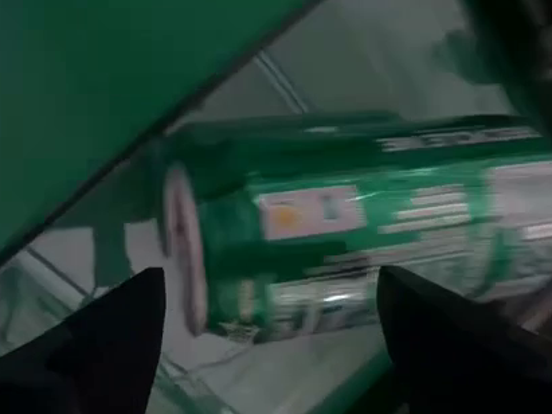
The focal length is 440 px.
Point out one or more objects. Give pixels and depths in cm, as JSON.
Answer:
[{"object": "green can", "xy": [364, 221], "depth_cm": 11.3}]

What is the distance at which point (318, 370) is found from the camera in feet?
0.67

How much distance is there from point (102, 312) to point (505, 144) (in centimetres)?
11.9

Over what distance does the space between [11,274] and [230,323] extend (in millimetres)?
95

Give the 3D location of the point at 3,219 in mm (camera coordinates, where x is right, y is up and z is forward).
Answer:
(-97, -5, 146)

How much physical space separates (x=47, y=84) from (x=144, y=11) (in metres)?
0.04

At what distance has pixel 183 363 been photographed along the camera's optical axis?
18.0cm

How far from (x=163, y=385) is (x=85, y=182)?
9.0 cm

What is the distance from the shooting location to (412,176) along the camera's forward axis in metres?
0.12

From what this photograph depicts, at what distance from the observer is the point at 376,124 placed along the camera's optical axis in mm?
138

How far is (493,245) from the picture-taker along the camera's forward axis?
12.6 cm

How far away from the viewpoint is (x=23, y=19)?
13.5 centimetres

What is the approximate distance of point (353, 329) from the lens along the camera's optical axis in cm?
20.8

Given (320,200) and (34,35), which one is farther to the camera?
(34,35)

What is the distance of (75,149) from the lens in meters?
0.15

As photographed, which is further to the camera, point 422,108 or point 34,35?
point 422,108

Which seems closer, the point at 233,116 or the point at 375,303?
the point at 375,303

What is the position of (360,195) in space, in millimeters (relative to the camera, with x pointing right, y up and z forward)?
(21, 3, 114)
